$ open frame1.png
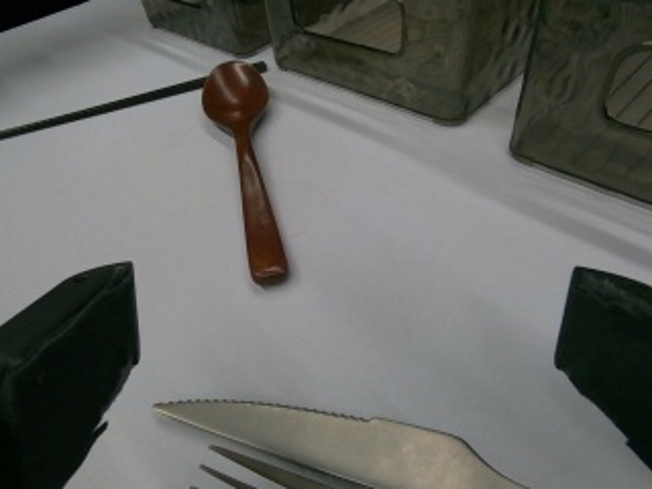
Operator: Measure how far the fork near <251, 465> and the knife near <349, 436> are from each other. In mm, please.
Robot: 30
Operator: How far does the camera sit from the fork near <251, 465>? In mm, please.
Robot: 130
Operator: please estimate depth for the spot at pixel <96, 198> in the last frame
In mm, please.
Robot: 234
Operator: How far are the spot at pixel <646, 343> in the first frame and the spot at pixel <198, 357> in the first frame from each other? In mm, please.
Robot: 133
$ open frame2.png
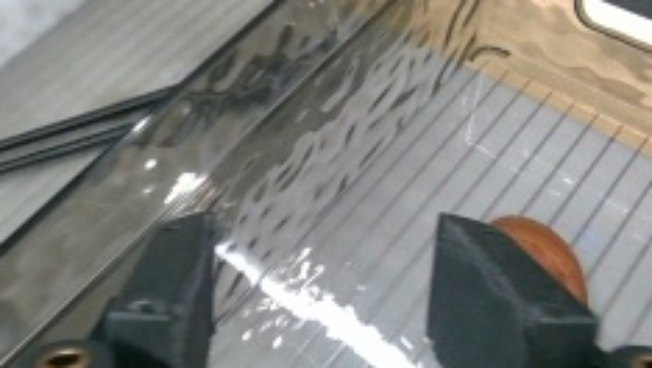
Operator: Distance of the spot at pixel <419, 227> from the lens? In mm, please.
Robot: 235
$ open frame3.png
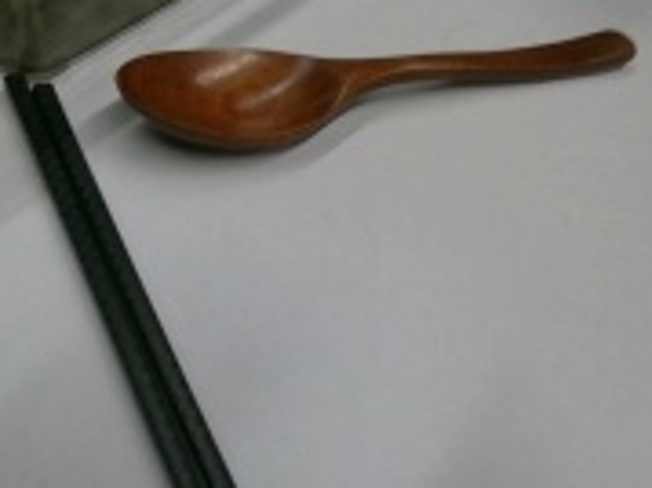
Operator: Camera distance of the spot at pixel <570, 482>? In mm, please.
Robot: 171
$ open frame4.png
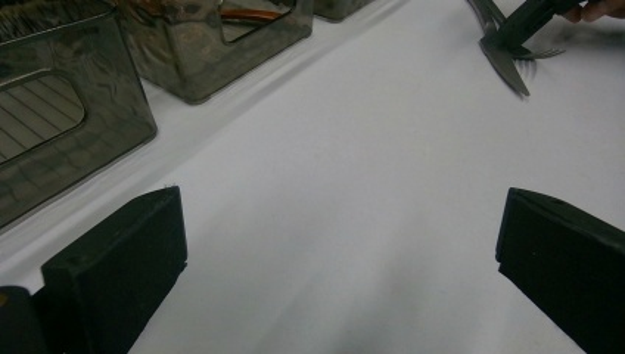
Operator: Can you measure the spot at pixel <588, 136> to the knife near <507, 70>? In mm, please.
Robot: 85
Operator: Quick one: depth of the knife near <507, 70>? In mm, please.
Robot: 277
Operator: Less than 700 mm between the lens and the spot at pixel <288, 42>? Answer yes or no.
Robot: yes
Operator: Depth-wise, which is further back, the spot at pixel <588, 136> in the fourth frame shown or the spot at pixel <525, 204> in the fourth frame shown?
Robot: spot at pixel <588, 136> in the fourth frame shown
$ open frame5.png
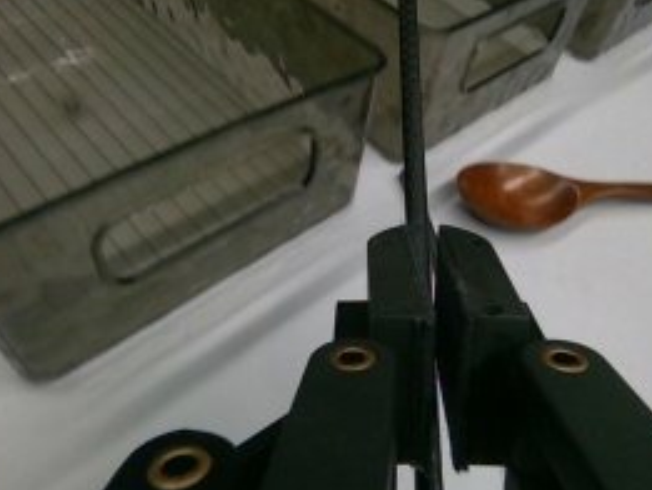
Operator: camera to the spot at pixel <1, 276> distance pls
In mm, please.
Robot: 150
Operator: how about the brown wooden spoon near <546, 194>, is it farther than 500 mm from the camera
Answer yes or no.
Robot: no
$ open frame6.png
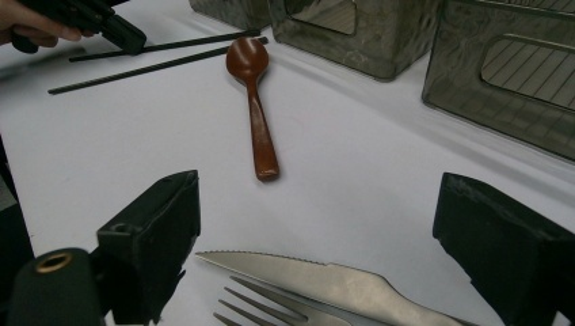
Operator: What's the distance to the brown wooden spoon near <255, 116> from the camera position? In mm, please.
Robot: 225
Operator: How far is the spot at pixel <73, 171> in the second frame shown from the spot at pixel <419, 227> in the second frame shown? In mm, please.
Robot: 145
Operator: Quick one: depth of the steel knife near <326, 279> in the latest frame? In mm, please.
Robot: 142
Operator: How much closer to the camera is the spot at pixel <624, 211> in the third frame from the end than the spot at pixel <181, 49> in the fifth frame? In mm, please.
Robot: 131
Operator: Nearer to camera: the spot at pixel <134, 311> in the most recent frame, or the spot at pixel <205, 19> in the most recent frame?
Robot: spot at pixel <134, 311> in the most recent frame
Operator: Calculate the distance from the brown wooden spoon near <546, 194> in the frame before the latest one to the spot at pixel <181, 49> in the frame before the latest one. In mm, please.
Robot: 217
